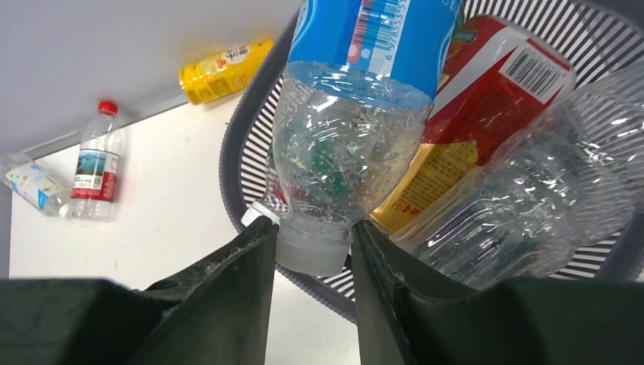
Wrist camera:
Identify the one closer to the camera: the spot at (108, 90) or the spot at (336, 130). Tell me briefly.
The spot at (336, 130) sits closer.
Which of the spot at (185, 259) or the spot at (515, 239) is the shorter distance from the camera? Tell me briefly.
The spot at (515, 239), by the look of it.
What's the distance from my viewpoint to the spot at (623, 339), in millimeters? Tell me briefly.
It's 30 millimeters away.
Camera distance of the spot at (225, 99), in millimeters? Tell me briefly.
Depth: 602 millimeters.
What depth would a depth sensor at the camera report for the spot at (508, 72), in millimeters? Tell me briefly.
Somewhere near 171 millimeters.
